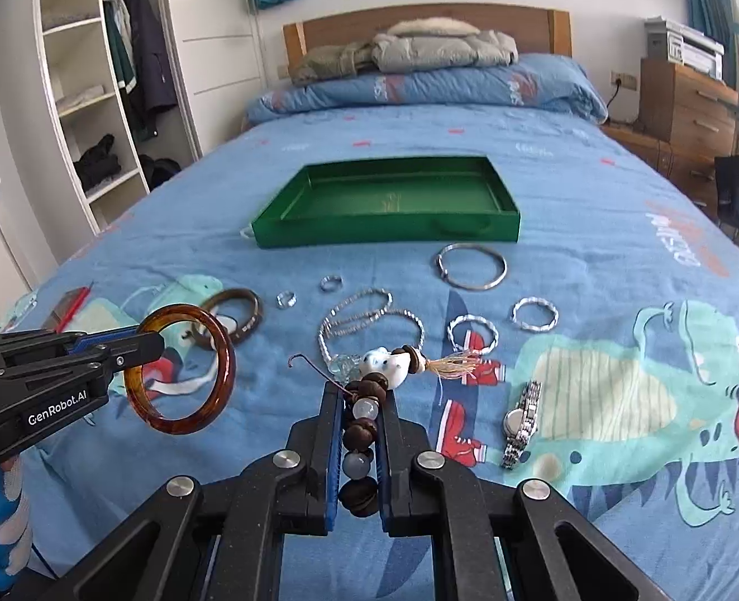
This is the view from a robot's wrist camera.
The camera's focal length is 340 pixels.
range the spot at x=387, y=278 to the spot at x=639, y=442 (mm): 255
range the spot at x=146, y=327 to the spot at x=436, y=221 (mm): 281
the spot at x=387, y=278 distance from lens (mm): 320
the spot at x=151, y=258 distance from viewpoint (mm): 442
more distant: the spot at x=96, y=130 or the spot at x=436, y=221: spot at x=96, y=130
closer one (the spot at x=162, y=356, the spot at x=146, y=327): spot at x=146, y=327
